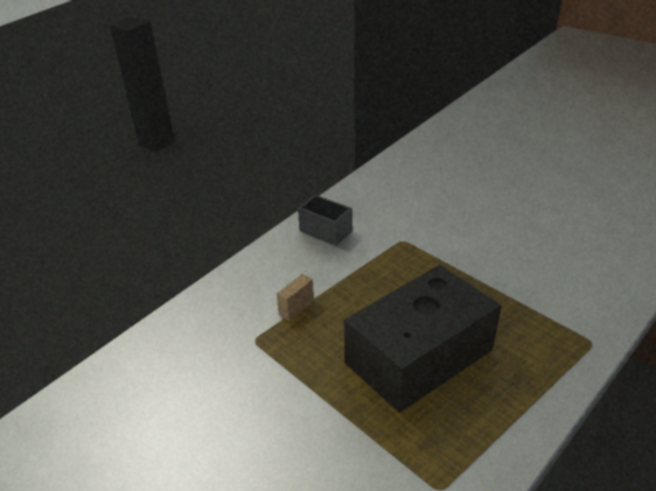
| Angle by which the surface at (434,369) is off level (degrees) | 90 deg |
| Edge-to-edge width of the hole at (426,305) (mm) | 31 mm |
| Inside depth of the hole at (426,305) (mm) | 8 mm |
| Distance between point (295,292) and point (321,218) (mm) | 169 mm |
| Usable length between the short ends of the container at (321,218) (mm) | 64 mm |
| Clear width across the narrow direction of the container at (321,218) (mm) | 38 mm |
